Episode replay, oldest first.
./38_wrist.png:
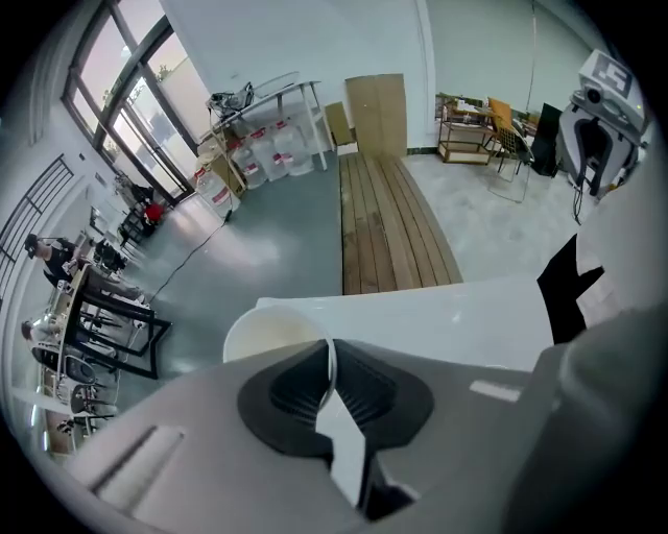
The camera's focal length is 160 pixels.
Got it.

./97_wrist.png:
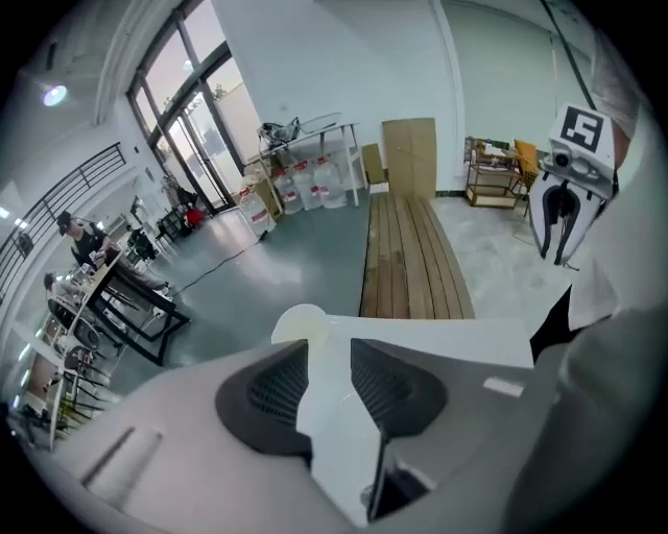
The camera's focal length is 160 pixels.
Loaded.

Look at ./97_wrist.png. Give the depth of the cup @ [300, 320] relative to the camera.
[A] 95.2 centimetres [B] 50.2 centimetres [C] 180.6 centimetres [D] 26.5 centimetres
D
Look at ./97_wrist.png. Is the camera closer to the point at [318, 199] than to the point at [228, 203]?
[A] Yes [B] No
A
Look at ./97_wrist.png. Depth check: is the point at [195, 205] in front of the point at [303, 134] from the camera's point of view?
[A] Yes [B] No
B
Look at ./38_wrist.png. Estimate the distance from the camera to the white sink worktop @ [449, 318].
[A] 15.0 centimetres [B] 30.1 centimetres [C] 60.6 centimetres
A
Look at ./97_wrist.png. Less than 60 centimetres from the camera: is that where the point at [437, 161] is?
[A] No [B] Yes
A
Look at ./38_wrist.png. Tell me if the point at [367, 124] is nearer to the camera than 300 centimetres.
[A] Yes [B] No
A
